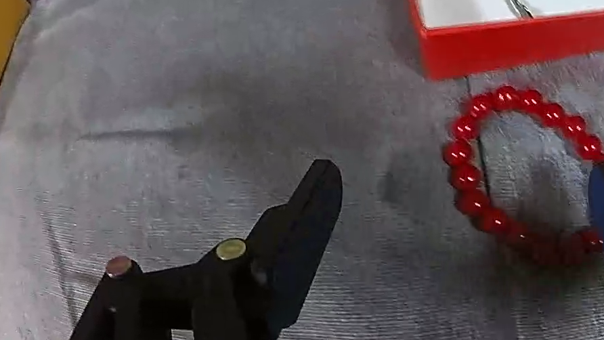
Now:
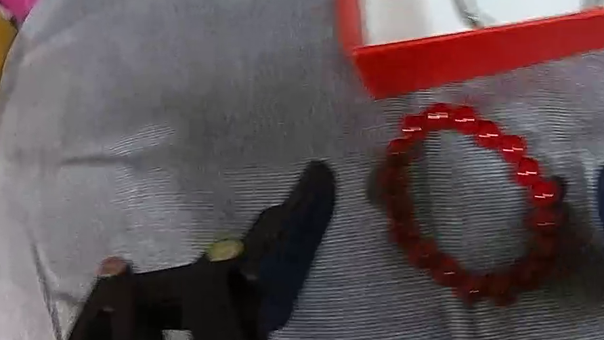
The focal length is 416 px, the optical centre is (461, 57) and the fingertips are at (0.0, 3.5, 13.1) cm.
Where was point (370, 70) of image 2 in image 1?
[436, 52]
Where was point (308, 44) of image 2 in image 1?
[357, 30]
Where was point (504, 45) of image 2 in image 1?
[560, 34]
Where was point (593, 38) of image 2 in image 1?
out of view
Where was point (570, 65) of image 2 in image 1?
out of view
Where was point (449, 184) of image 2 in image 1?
[515, 159]
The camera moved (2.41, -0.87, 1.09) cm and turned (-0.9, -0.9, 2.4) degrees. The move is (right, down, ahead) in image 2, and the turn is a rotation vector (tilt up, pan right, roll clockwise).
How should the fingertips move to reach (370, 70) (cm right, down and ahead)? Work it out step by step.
Match in image 1: (436, 52)
Lens distortion: small
With the camera's turn undone = (436, 52) rotated by (0.9, 0.9, -2.4) degrees = (442, 46)
Shift in x = 442 − 370 = 72 px
Pixels from centre = 442 − 461 = -19 px
Depth = (focal length × move right − pixels from centre × move ahead) / shift = (416 × 2.41 − (-19) × 1.09) / 72 = (1002.56 − (-20.71)) / 72 = 1023.27 / 72 = 14.2 cm
Right of the camera = (x − centre x) × depth / focal length = (370 − 461) × 14.2 / 416 = -3.1 cm
Down from the camera = (y − centre y) × depth / focal length = (70 − 57) × 14.2 / 416 = 0.4 cm
Offset = (right, down, depth) − fingertips = (-3.1, 0.4, 14.2) − (0.0, 3.5, 13.1) = (-3.1, -3.1, 1.1) cm
Between the fingers? no
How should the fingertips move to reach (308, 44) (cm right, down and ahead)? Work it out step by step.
Match in image 1: (357, 30)
Lens distortion: too large to triangulate
Depth ≈ 17.2 cm
Right of the camera ≈ -6.7 cm
Down from the camera ≈ -0.6 cm
Offset = (right, down, depth) − fingertips = (-6.7, -0.6, 17.2) − (0.0, 3.5, 13.1) = (-6.7, -4.1, 4.1) cm
Between the fingers? no
